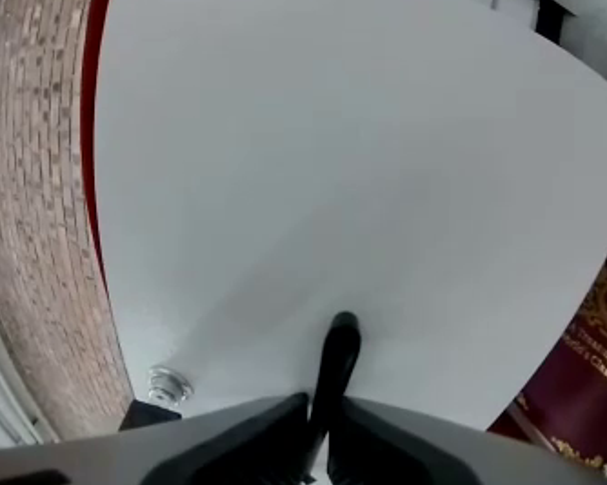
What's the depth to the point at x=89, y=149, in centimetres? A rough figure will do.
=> 17
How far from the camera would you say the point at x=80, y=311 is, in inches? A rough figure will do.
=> 43
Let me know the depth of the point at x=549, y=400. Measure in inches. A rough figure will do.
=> 7
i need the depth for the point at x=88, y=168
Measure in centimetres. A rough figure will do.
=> 17
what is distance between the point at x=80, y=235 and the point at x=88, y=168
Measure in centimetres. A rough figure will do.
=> 105
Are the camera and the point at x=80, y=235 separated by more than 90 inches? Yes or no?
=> no
